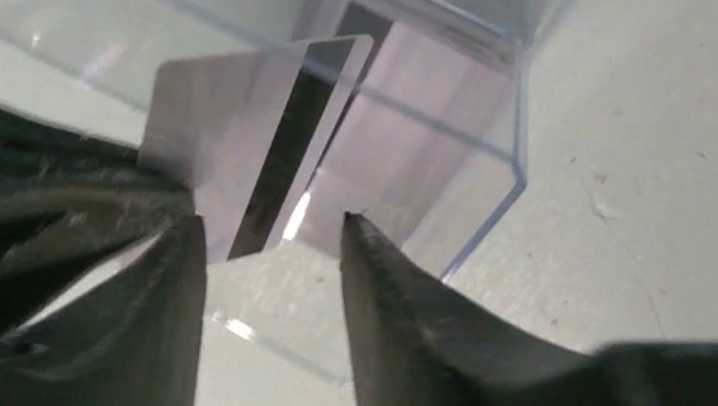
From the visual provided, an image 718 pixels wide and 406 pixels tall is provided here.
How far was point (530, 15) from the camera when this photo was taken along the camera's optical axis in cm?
18.0

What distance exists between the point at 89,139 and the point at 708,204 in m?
0.175

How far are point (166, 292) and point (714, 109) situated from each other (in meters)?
0.157

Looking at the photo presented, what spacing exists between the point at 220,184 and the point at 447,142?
0.078 meters

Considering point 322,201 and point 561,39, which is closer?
point 561,39

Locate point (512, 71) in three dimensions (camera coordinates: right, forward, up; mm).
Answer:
(43, 191, 38)

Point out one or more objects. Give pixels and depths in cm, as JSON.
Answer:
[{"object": "pale striped plastic card", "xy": [234, 119], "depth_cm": 15.8}]

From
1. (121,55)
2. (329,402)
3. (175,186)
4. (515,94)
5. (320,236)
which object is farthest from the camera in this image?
(329,402)

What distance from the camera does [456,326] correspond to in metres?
0.087

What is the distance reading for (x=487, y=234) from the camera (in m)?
0.230

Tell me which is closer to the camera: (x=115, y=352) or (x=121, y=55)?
(x=115, y=352)

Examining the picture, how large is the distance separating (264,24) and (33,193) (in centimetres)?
10.4

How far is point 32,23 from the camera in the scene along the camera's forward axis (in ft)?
0.721

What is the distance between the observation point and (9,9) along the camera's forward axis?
0.716 ft

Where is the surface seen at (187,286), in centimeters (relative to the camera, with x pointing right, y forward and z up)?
(-3.1, 11.4, -1.5)

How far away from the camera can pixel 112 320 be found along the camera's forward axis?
8.3cm

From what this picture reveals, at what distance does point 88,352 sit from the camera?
0.071m

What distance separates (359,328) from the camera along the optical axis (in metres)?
0.118
